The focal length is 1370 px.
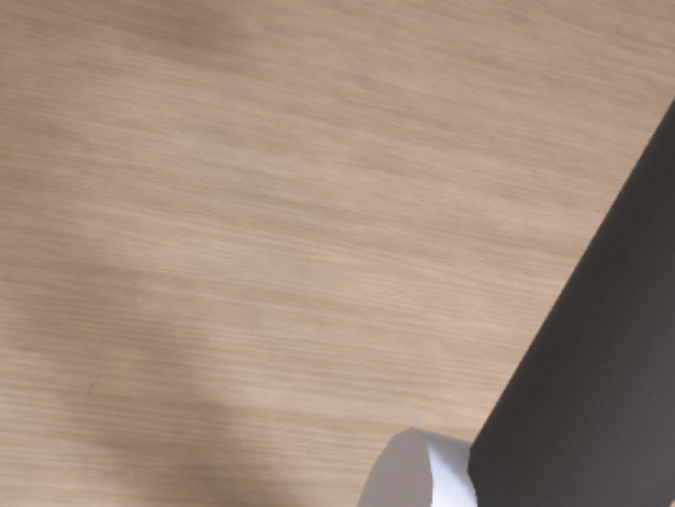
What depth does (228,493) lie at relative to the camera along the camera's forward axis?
68.6cm

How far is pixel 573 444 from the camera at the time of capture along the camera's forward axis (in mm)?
454

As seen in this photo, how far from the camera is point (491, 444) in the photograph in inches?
19.19

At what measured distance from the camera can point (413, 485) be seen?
0.508m

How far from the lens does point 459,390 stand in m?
0.838

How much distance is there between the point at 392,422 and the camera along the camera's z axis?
0.786m
